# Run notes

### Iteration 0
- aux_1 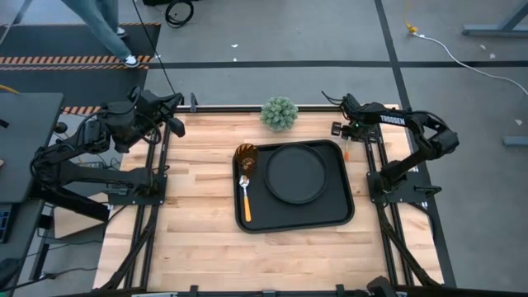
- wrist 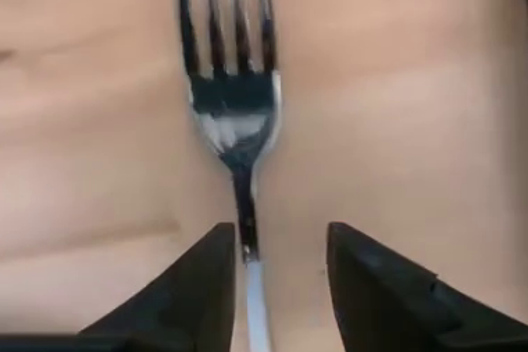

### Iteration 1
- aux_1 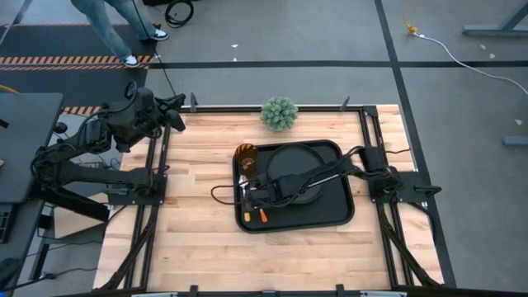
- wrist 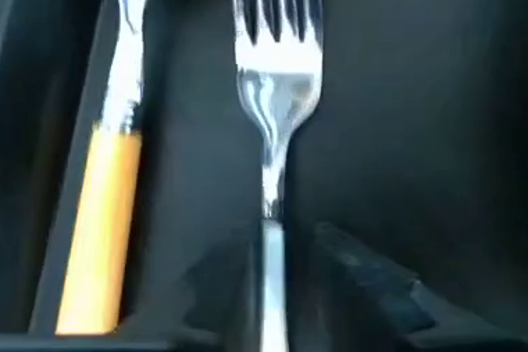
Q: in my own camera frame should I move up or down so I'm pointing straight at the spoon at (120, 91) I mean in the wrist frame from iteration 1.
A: up
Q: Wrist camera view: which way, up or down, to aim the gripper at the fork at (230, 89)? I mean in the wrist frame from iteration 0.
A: up
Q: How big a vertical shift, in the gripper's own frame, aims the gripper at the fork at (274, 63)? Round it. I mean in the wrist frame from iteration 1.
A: up 4 centimeters
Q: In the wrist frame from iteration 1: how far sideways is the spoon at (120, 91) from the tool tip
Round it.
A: left 4 centimeters
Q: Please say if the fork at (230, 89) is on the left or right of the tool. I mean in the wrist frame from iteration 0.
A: left
